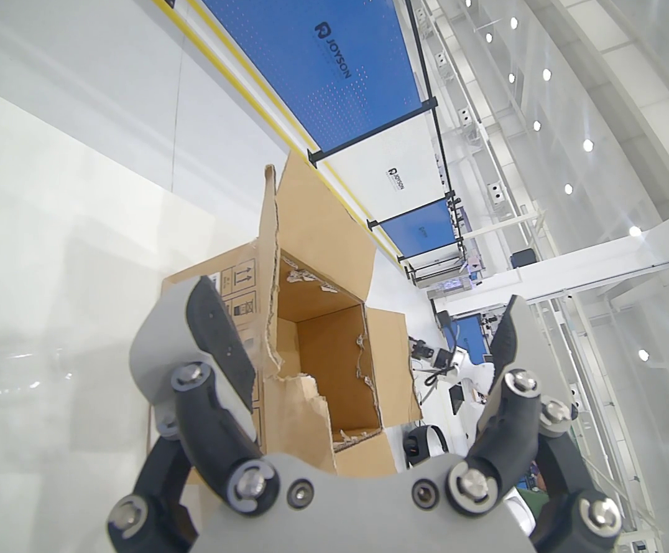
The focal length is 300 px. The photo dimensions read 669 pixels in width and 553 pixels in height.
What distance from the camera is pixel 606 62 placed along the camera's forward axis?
530.4cm

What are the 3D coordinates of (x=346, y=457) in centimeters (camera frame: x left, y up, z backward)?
(-1.3, -22.3, -35.5)

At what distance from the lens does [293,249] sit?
384 millimetres

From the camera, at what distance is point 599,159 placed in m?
6.11

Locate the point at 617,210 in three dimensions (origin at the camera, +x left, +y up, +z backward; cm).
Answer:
(-619.7, 147.7, -575.1)

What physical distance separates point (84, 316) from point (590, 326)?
8.99 metres

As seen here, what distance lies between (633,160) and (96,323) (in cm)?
867.6

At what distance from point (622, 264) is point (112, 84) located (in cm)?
766.6

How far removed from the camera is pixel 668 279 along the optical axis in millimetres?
5343

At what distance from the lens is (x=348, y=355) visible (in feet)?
1.83

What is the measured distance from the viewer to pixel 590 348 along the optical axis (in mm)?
6439

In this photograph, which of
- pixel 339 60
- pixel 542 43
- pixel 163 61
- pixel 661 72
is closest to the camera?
pixel 163 61

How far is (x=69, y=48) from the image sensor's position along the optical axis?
3.369 ft

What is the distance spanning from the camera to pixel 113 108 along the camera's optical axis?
1131 mm

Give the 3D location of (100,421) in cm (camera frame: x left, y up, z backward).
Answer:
(23.0, -14.2, -29.7)

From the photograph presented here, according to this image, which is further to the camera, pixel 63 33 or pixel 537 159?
pixel 537 159

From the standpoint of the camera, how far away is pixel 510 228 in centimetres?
720.7

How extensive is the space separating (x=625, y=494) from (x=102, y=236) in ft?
31.82

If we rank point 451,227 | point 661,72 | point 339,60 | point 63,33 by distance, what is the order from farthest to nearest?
point 661,72 > point 451,227 > point 339,60 > point 63,33

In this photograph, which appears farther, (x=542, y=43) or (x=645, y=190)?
(x=542, y=43)

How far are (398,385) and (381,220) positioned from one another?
3.27 meters

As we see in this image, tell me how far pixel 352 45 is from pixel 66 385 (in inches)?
86.87
